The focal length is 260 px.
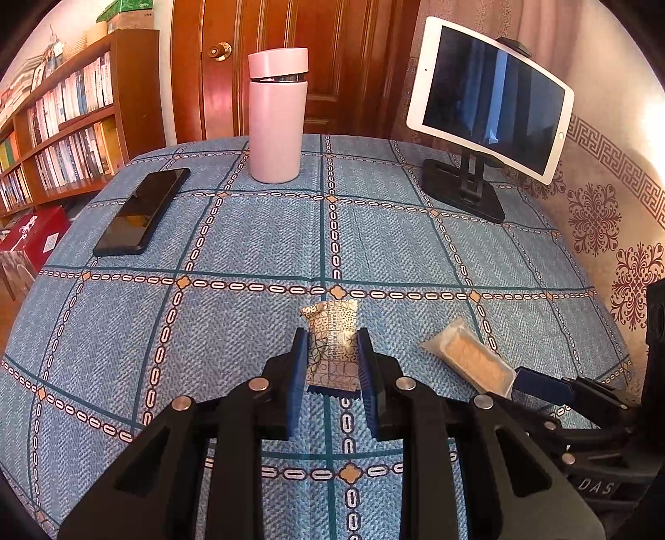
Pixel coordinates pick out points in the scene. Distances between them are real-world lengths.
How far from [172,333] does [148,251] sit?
0.101 metres

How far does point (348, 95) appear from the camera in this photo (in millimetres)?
697

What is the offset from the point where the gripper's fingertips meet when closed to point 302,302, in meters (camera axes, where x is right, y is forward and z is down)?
(-0.020, 0.054, -0.013)

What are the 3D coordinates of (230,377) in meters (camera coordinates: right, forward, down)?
(-0.062, 0.141, 0.065)

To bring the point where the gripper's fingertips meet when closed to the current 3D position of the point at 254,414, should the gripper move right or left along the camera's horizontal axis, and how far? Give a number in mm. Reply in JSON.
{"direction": "left", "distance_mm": 22}

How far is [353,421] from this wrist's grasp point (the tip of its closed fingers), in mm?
55

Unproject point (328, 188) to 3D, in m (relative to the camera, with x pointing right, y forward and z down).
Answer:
(-0.002, 0.294, -0.101)

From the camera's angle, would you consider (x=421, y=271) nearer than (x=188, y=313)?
No

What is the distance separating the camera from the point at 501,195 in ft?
1.206

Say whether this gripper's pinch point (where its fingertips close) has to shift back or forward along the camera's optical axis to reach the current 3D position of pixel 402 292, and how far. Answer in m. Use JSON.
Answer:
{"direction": "forward", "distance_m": 0.071}

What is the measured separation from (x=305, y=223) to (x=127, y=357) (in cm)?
19.7

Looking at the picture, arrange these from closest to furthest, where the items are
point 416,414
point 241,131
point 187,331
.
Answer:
point 416,414 → point 187,331 → point 241,131

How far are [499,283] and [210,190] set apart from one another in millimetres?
339

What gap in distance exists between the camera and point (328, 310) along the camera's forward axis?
12.7cm

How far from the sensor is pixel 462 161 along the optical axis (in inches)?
12.48

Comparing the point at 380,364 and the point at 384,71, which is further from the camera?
the point at 384,71

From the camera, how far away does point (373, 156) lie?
1.245 ft

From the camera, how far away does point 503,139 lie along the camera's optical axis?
24.3 centimetres

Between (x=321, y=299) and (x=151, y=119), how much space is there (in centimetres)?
92.3

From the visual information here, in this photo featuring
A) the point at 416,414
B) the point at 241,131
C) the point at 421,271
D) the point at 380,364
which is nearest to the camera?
the point at 416,414

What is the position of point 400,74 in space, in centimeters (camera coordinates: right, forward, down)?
(22.9, 62.5, -64.8)

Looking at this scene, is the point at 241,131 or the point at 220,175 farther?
the point at 241,131

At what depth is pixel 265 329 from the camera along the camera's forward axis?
0.167 m

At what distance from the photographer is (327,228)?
0.242m

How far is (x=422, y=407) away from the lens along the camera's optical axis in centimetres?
6.5

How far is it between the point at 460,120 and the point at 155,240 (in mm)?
373

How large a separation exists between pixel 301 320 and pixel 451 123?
0.288 m
